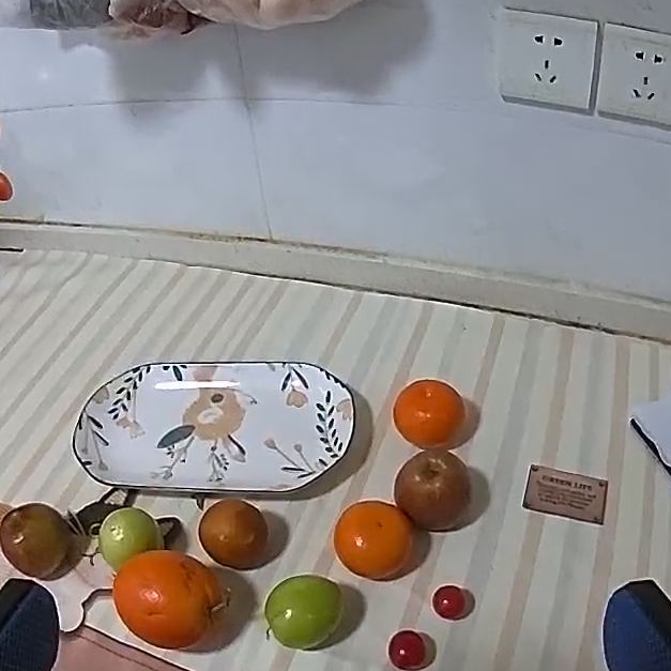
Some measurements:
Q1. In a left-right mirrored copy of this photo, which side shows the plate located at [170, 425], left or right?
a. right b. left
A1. a.

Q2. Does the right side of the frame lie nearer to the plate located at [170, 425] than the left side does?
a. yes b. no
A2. b.

